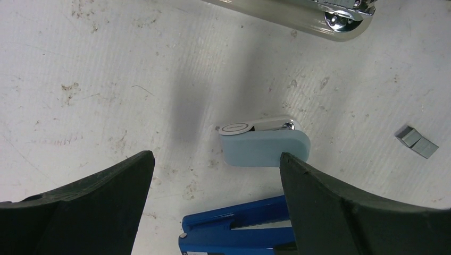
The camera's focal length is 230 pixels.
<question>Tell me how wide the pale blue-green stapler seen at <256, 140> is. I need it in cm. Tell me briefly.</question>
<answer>My estimate is 6.0 cm.</answer>
